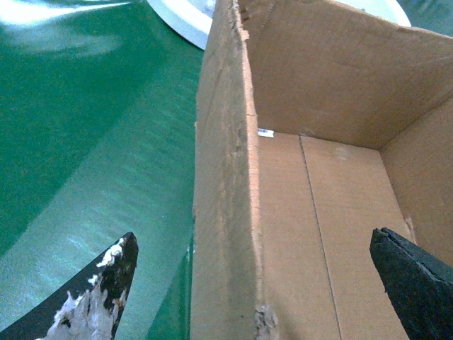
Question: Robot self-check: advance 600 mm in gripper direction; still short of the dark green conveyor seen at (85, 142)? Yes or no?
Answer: No.

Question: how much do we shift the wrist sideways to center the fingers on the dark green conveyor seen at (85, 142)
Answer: 184 mm left, roughly.

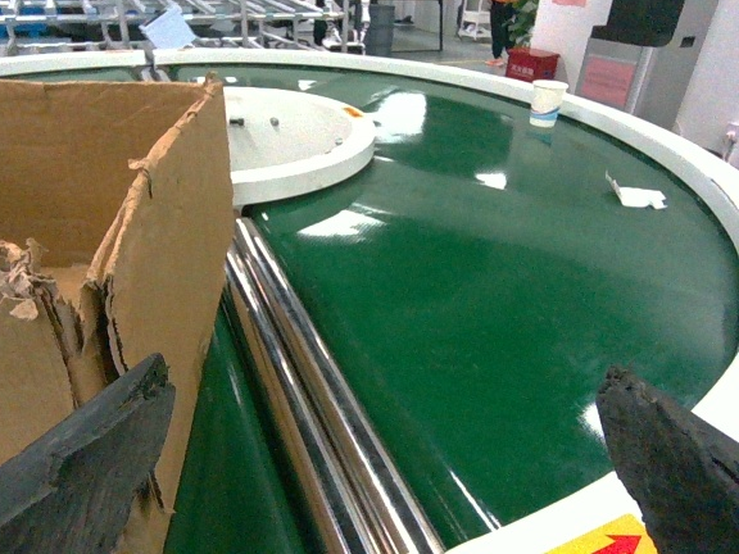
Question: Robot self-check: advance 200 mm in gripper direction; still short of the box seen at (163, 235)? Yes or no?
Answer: No.

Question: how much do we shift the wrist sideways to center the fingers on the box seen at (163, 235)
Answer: 99 mm left, roughly.

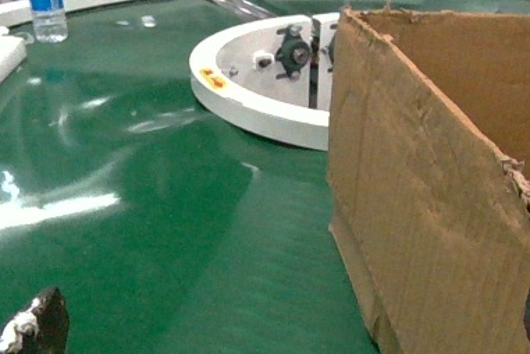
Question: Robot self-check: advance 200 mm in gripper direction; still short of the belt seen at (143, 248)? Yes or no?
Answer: Yes.

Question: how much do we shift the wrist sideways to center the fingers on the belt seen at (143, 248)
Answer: 104 mm left, roughly.

